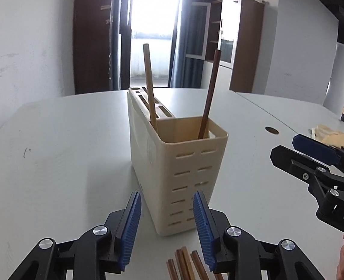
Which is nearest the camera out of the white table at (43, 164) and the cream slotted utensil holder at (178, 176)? The cream slotted utensil holder.
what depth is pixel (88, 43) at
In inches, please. 63.7in.
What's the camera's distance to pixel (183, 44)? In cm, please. 257.9cm.
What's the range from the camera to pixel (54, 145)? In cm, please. 39.0cm.
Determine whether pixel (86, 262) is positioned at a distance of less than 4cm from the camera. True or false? False.
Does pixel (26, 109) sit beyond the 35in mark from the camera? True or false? False.
